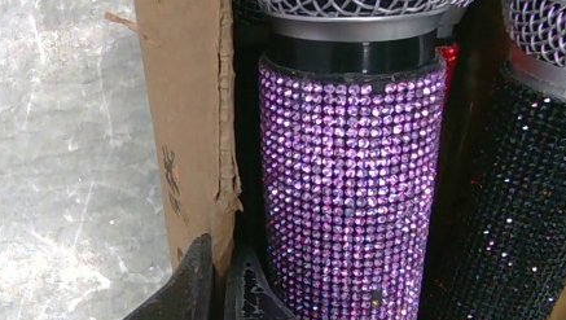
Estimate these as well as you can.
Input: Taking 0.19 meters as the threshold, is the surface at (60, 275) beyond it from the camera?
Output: Yep
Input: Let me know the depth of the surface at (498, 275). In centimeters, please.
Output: 15.3 centimeters
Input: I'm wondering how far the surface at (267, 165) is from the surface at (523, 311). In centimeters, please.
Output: 8.7 centimeters
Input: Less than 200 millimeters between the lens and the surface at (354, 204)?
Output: Yep
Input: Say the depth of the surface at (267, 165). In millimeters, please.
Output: 130 millimeters
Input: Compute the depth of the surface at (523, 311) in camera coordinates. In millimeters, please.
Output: 157 millimeters
